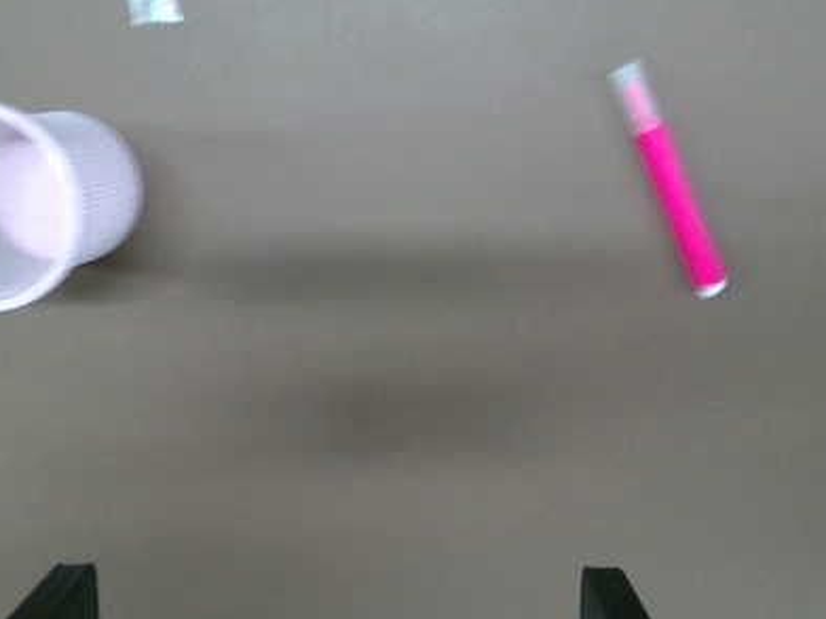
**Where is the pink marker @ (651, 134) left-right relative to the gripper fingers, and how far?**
Right: 0.144 metres

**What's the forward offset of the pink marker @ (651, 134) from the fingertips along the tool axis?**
0.271 metres

